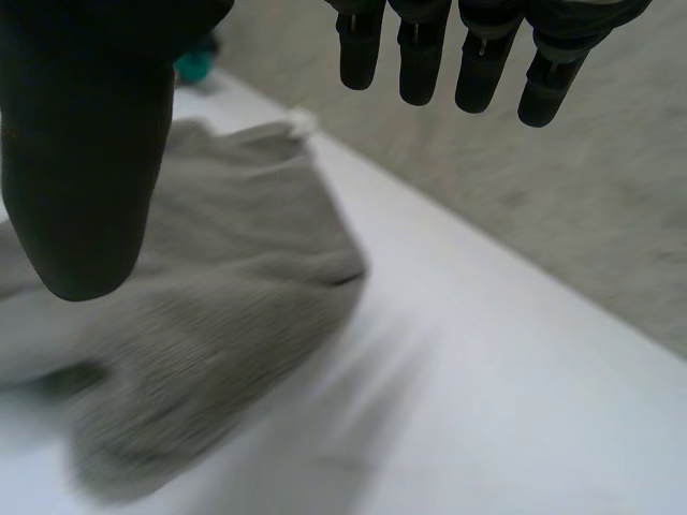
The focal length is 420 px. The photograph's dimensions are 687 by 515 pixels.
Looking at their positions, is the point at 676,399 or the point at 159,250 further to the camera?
the point at 676,399

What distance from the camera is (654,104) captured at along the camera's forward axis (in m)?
0.52

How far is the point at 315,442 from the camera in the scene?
251 mm

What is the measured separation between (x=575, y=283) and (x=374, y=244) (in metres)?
0.35

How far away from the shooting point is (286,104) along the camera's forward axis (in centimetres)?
79.6

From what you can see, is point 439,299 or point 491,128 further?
point 491,128

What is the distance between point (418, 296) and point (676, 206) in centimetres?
38.8

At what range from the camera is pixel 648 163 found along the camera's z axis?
0.54 meters

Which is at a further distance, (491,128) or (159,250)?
(491,128)

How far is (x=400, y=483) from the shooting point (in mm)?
251

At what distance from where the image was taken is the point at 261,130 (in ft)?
1.81

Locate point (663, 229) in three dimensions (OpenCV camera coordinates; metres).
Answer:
(0.429, -0.033, 0.554)

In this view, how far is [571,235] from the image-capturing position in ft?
2.01

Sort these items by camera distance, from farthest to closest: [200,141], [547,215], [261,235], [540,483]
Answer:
[547,215] → [200,141] → [261,235] → [540,483]

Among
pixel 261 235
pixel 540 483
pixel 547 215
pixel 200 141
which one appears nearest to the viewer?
pixel 540 483

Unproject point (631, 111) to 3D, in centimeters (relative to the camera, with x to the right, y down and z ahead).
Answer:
(37.4, -18.3, 53.6)

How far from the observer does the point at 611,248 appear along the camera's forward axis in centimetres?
59.1

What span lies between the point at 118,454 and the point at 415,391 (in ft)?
0.66

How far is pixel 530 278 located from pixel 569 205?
12.0 cm

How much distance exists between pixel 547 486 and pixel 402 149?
53.6cm

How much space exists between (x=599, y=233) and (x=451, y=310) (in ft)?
1.03

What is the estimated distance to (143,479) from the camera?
205mm

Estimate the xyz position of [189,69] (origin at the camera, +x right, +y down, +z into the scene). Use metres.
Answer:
(-0.224, -0.275, 0.626)
